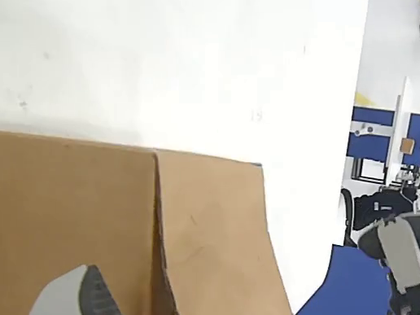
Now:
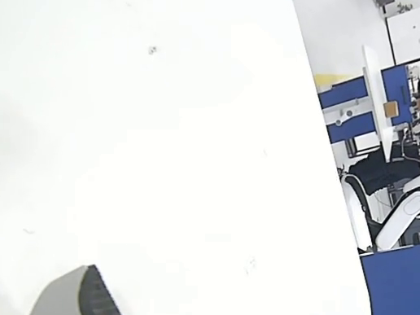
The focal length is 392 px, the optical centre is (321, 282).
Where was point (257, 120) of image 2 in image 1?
[308, 19]
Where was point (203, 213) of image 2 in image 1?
[239, 31]
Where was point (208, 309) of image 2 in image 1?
[209, 104]
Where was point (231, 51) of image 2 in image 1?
out of view
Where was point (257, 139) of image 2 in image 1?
[302, 32]
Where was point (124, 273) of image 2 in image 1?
out of view
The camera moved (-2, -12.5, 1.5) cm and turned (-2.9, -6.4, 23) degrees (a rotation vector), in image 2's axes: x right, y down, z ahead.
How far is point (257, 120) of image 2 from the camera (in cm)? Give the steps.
Same point in image 1: (308, 19)
Lens distortion: too large to triangulate
Estimated depth ≈ 39.6 cm
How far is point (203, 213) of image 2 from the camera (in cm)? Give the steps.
Same point in image 1: (239, 31)
Lens distortion: too large to triangulate
Estimated depth ≈ 27.9 cm
